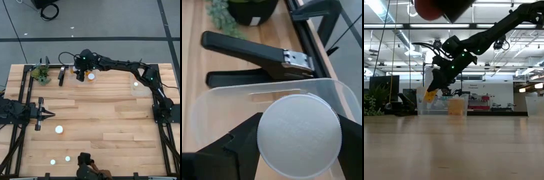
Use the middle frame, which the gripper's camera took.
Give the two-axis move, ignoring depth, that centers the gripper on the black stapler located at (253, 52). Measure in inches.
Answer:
1.7 inches left; 1.3 inches up.
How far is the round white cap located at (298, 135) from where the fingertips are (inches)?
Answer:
1.0 inches.
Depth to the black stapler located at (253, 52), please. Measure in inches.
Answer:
6.8 inches.
